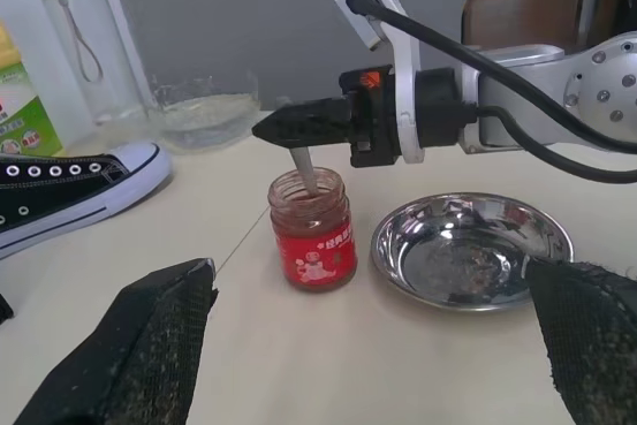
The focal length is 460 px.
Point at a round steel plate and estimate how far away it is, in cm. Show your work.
Pixel: (474, 248)
Opposite edges: (371, 252), (573, 252)
Apparent span = 573 − 371 = 202 px
True span ≈ 13.6 cm
Distance = focal length × true span ÷ apparent span = 460 × 13.6 ÷ 202 = 31.0 cm
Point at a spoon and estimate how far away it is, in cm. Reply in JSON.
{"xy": [302, 166], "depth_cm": 30.3}
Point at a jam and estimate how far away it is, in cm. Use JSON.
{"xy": [312, 234], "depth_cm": 29.9}
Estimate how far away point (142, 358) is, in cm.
6.6
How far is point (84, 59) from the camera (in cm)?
55.3
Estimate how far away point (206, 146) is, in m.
0.610
